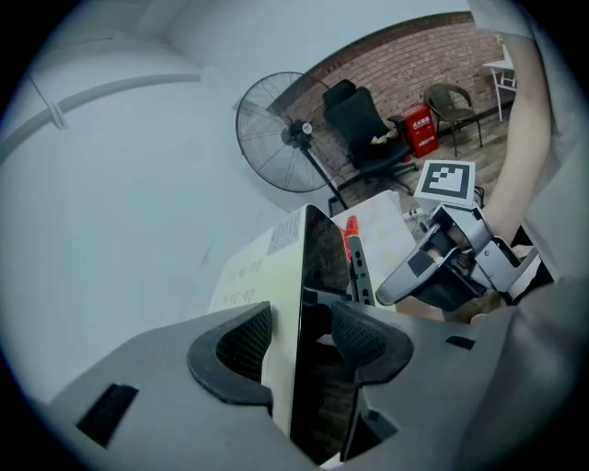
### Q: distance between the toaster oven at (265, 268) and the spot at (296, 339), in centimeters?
about 6.6 cm

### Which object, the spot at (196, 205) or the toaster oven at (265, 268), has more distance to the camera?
the spot at (196, 205)

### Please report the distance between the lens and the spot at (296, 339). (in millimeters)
about 76 mm

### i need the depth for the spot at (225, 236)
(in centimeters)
about 57.7 cm

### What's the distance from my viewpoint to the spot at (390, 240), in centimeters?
about 34.9 cm

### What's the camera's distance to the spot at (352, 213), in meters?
about 0.503 m

